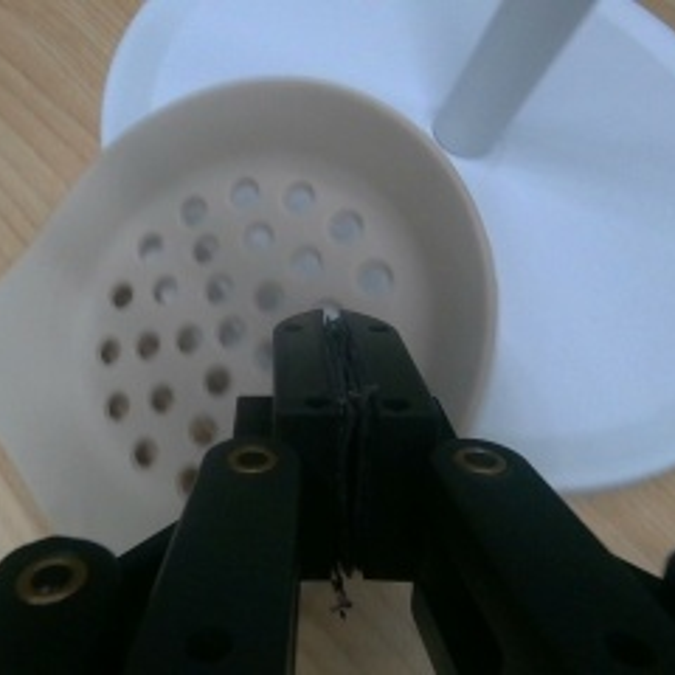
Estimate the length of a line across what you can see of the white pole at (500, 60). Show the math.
Real span ~ 1.8 cm
Endpoints: (479, 46), (534, 85)
Span in pixels = sqrt((534 - 479)**2 + (85 - 46)**2) = 67 px
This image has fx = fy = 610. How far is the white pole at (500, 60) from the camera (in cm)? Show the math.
Distance from the camera = focal length * real span / span in pixels = 610 * 1.8 / 67 = 16.4 cm
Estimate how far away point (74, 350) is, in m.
0.13
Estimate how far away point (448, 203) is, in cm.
10.6
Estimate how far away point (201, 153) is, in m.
0.12
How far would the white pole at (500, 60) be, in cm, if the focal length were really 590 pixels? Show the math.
Distance from the camera = focal length * real span / span in pixels = 590 * 1.8 / 67 = 15.9 cm
